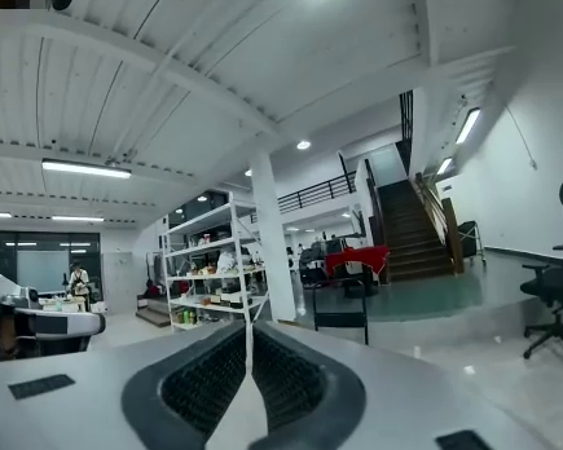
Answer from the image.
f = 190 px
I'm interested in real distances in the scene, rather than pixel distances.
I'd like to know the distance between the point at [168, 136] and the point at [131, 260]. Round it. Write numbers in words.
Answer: Four hundred sixty-seven centimetres
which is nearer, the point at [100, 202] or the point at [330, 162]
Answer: The point at [100, 202]
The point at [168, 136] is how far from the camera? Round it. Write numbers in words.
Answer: Two hundred eighteen centimetres
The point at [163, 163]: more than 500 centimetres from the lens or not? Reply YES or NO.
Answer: NO
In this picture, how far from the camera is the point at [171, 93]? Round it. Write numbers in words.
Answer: One hundred fifty-six centimetres
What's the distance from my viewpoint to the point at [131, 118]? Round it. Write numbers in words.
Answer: One hundred fifty-eight centimetres
